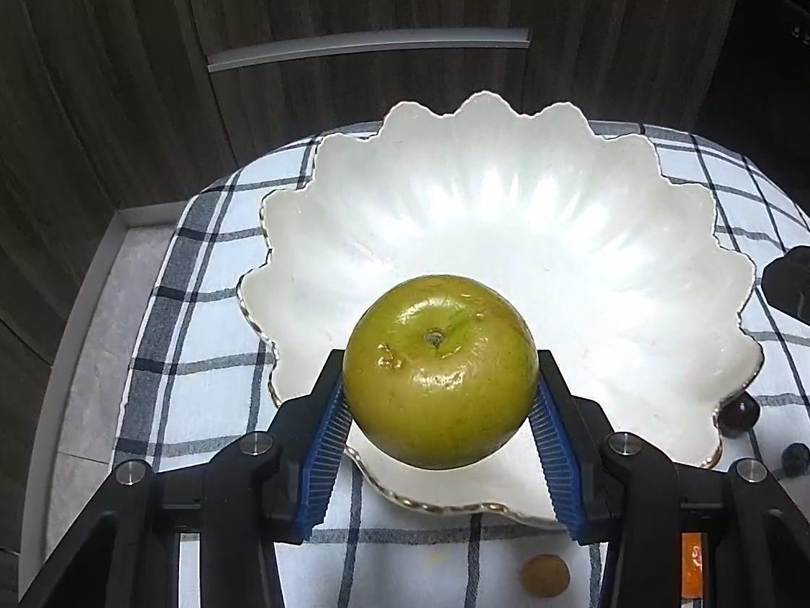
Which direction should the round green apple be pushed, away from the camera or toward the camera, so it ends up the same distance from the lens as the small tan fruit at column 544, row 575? away from the camera
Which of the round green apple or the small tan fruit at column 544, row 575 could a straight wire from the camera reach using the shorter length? the round green apple
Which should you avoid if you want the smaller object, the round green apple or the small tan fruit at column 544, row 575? the round green apple
